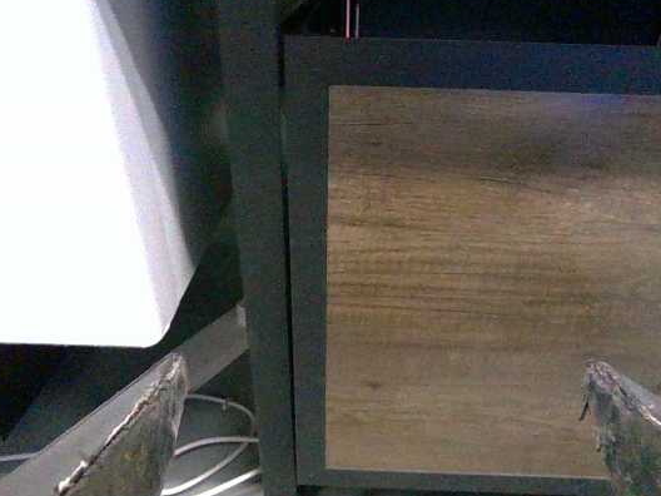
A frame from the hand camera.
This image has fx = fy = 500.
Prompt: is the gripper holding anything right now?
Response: No, there's nothing between the gripper's fingers.

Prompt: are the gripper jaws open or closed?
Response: They're open, with a wide gap between them.

Prompt: Looking at this photo, what's the depth of the spot at pixel [542, 459]? No need to be exact.
Response: I'd estimate 489 mm.

Prompt: Between the spot at pixel [155, 413] and the wood panel located at [517, 277], which is at greater depth?
Response: the wood panel located at [517, 277]

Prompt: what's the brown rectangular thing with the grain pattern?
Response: It's a wood-look panel set in a dark frame.

